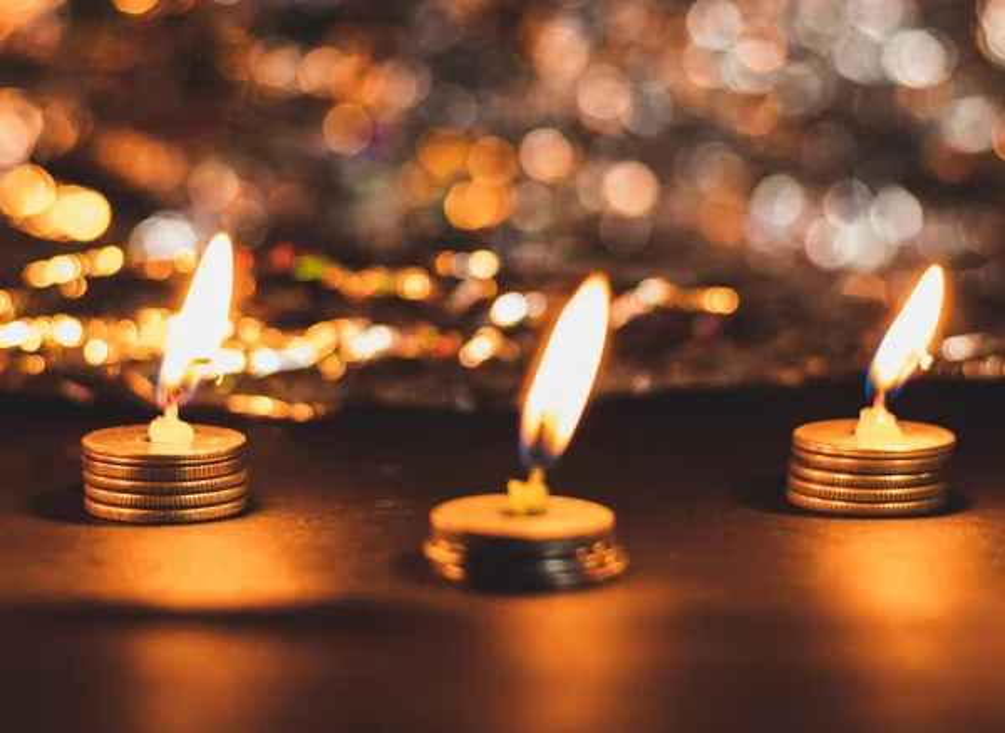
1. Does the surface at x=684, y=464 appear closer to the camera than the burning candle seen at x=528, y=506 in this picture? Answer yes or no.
no
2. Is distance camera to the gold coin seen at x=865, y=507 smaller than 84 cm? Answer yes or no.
yes
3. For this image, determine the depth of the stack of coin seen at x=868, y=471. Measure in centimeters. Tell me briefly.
Estimated at 40.5 cm.
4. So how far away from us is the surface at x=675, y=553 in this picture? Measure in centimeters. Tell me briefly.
Looks like 38.5 cm.
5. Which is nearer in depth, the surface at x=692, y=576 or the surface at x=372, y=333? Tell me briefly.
The nearer one is the surface at x=692, y=576.
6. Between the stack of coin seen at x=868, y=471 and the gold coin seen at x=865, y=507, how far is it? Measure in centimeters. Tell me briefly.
Around 0.5 cm, point to point.
